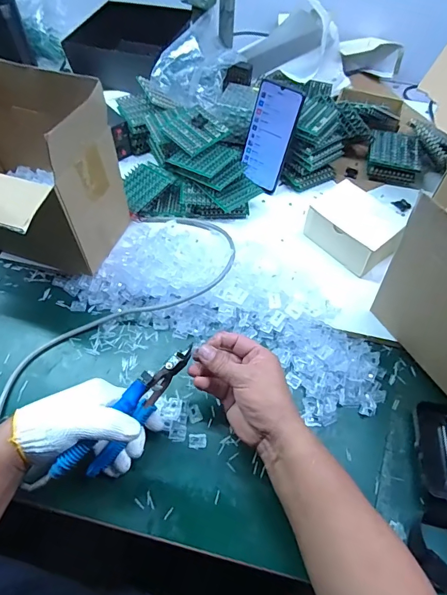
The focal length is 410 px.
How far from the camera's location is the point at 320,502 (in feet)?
1.312

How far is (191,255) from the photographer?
0.587 m

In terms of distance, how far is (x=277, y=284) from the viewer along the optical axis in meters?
0.567

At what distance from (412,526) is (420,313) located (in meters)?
0.235

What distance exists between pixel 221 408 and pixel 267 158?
1.353 feet

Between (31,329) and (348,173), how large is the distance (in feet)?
1.921

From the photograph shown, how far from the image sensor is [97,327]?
22.64 inches

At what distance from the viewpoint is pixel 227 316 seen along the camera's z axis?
56.8 centimetres

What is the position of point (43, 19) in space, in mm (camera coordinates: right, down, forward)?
(-386, -598, 882)

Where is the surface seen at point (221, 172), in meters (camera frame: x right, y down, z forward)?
(-0.004, -0.194, 0.635)

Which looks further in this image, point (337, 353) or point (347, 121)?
point (347, 121)

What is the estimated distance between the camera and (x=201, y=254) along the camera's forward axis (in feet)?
1.937

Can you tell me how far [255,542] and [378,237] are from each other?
412mm

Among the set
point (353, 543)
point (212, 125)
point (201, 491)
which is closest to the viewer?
point (353, 543)

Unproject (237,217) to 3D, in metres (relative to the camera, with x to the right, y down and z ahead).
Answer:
(0.023, -0.131, 0.673)

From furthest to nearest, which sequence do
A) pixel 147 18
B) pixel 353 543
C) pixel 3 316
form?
1. pixel 147 18
2. pixel 3 316
3. pixel 353 543

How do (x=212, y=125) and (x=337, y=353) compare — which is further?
(x=212, y=125)

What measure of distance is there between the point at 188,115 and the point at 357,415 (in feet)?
1.748

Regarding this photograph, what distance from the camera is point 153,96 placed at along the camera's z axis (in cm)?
70.6

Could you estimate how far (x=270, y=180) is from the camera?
2.277 feet

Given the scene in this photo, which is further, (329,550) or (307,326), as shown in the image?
(307,326)

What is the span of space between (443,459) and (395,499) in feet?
0.252

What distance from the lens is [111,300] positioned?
58.9cm
